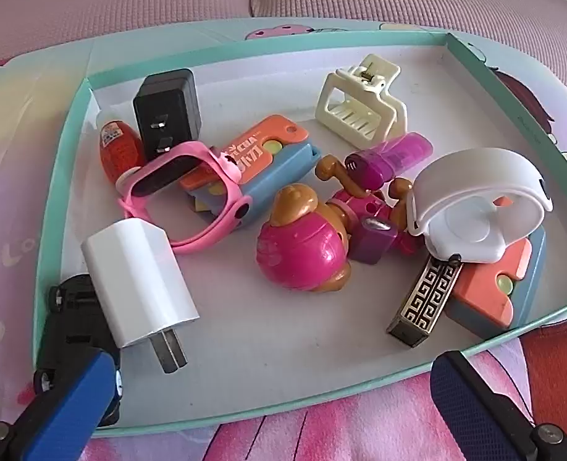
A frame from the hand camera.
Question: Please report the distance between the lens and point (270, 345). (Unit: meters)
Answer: approx. 0.157 m

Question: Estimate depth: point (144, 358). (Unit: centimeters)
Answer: approx. 15.2 cm

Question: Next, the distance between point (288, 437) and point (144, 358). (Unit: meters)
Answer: approx. 0.070 m

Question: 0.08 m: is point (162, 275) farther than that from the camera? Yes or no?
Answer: yes

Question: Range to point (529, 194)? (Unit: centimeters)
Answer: approx. 12.3 cm

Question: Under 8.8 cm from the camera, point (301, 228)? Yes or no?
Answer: no

